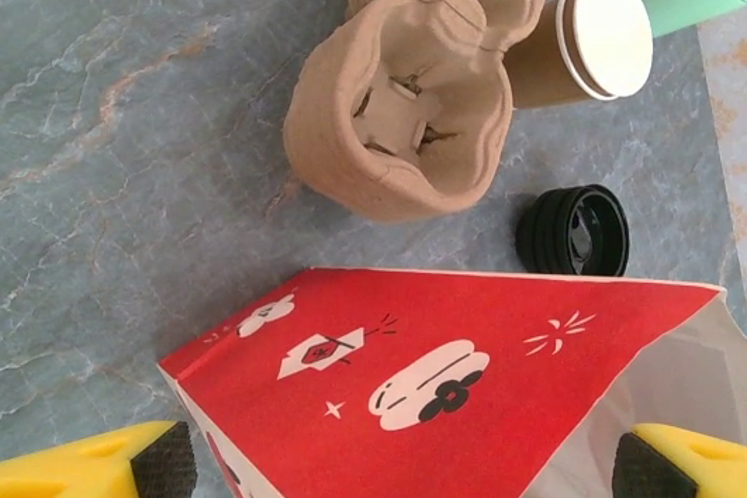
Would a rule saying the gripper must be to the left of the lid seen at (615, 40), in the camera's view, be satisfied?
yes
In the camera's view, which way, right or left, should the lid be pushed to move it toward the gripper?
left
